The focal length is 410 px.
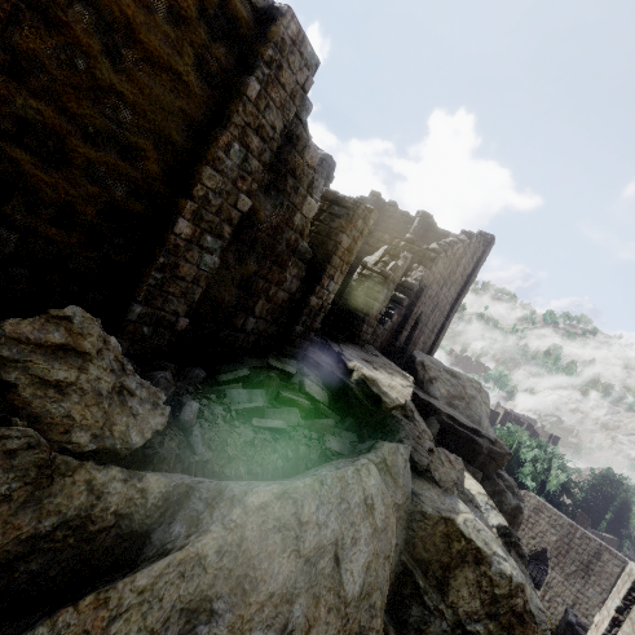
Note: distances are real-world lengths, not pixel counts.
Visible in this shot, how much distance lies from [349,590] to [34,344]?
602cm

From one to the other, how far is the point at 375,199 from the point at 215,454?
28596 mm

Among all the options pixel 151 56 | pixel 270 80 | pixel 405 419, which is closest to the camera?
pixel 151 56

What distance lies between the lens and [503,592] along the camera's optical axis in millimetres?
9528

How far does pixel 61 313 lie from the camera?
4.73 meters

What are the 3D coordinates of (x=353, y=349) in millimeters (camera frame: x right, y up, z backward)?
(1418, -1224, -15323)

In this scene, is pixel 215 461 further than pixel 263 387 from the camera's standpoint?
No

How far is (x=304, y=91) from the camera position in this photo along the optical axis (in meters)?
8.18

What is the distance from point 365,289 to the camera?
16.3 m

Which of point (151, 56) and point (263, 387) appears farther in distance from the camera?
point (263, 387)

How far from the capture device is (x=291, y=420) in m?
9.46

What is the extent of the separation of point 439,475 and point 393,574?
3.75m

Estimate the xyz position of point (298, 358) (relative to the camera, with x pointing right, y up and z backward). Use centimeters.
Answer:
(-54, -131, -1299)

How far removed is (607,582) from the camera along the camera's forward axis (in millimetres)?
25436

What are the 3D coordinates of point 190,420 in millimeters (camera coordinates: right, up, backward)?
(-2152, -1800, -7306)

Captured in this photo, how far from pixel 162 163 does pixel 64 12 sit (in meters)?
2.12

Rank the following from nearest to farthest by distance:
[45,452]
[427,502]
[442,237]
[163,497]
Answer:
[45,452]
[163,497]
[427,502]
[442,237]

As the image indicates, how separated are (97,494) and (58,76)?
5.00m

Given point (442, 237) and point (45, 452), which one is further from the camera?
point (442, 237)

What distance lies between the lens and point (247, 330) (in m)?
10.8

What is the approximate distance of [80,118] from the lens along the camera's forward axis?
18.8ft

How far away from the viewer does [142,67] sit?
604cm

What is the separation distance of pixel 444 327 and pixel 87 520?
2717 cm
